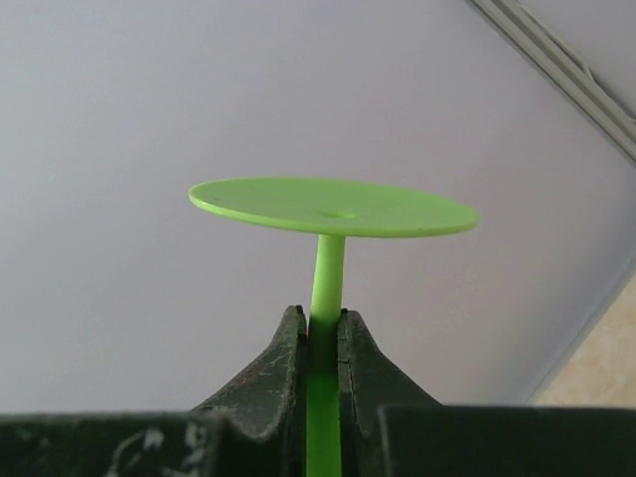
> What's the camera's distance to the spot at pixel 78,284? A rough figure will do. Use a full sentence.
Seen from the camera, the spot at pixel 78,284 lies at a depth of 641mm.
> What's the camera's distance to the spot at pixel 291,40? A rough figure will do. Use a full sentence.
Seen from the camera, the spot at pixel 291,40 lies at a depth of 611mm.
> What's the camera's distance to the spot at pixel 222,271? A rough figure will do. Use a full sentence.
Seen from the camera, the spot at pixel 222,271 lies at a depth of 660mm.
> What's the camera's distance to the spot at pixel 612,313? A rough figure will do. Use a full sentence.
Seen from the camera, the spot at pixel 612,313 lies at a depth of 669mm.
> What's the camera's distance to the spot at pixel 133,200? A rough figure will do. Use a full sentence.
Seen from the camera, the spot at pixel 133,200 lies at a depth of 627mm.
> What's the camera's distance to the spot at pixel 441,159? A rough figure will do. Use a full sentence.
Seen from the camera, the spot at pixel 441,159 lies at a depth of 674mm.
